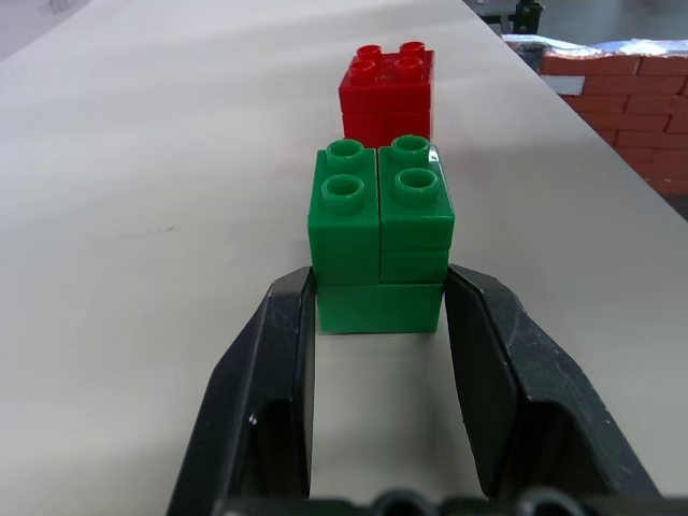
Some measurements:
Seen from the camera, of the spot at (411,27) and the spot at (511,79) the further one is the spot at (411,27).
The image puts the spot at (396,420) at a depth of 0.091 m.
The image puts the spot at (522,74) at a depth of 0.220 m.
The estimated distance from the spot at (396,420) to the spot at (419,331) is 0.022 m.
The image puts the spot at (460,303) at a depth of 0.096 m.
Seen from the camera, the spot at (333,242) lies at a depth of 0.097 m.
